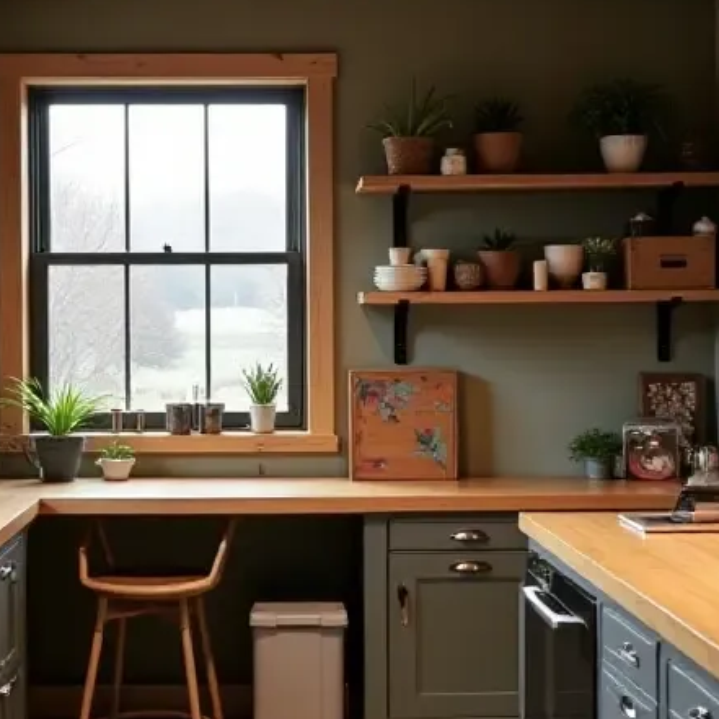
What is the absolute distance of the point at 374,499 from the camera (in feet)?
17.5

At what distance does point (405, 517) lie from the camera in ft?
17.6

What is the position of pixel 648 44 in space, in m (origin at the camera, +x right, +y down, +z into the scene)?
(1.00, -1.09, 5.96)

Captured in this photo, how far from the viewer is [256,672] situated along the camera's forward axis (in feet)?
17.9

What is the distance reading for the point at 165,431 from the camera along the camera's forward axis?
19.5 ft

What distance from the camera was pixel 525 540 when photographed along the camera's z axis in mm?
5379

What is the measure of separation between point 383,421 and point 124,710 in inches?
53.2

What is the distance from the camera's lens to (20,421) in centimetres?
590

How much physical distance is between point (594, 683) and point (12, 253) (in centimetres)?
292

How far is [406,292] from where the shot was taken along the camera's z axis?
224 inches

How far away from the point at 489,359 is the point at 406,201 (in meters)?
0.63

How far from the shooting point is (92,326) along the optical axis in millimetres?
6031

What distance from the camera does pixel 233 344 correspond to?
6.05 metres

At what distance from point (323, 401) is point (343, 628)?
0.86m

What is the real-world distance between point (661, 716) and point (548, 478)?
262 centimetres

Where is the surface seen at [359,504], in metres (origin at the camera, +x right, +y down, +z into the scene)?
(0.00, 0.46, 5.33)

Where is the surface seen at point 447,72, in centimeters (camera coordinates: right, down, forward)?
(31, -100, 596)

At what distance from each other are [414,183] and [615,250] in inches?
29.1
